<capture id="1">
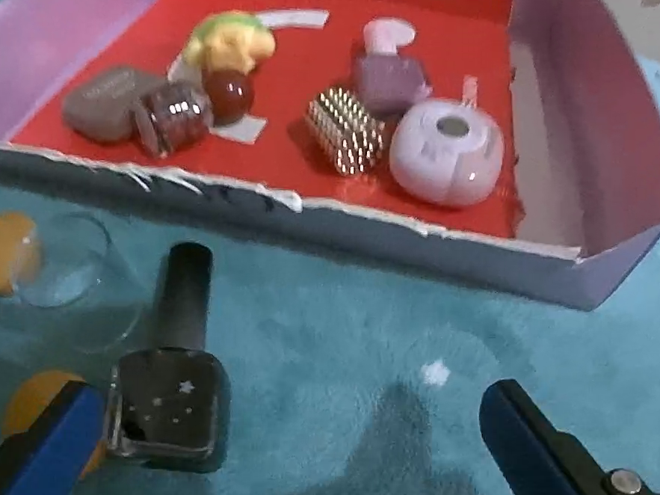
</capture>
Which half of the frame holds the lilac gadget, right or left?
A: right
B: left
A
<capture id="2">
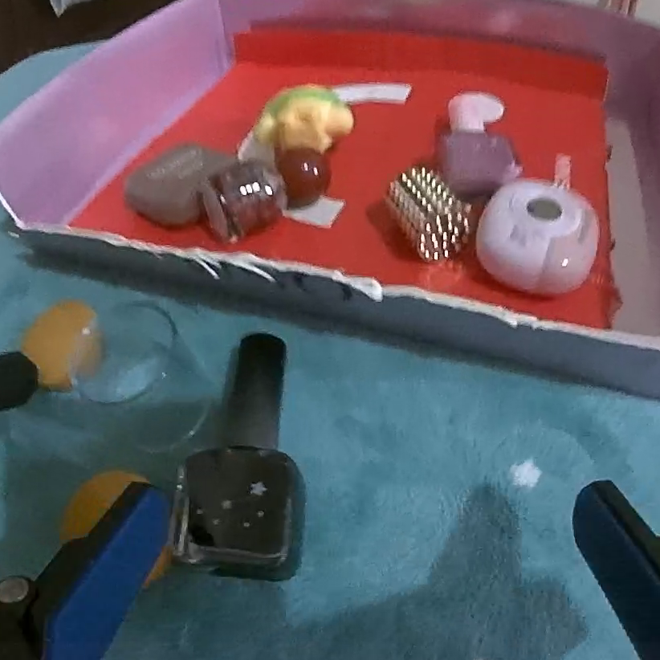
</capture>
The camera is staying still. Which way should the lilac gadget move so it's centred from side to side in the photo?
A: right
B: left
B
